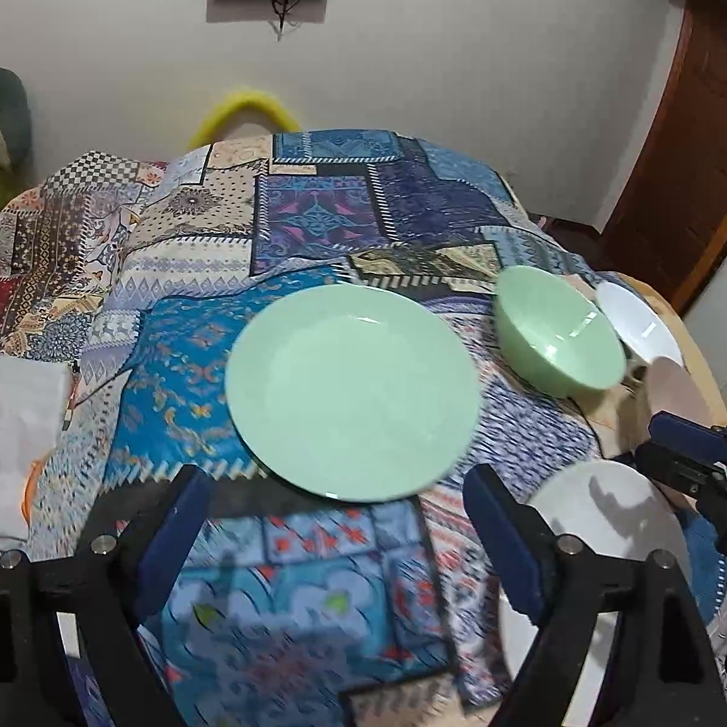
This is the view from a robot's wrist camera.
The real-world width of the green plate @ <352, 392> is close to eighteen centimetres.
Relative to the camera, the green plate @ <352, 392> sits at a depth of twenty-seven centimetres.
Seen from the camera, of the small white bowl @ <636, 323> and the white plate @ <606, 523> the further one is the small white bowl.
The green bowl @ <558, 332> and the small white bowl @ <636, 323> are sixteen centimetres apart.
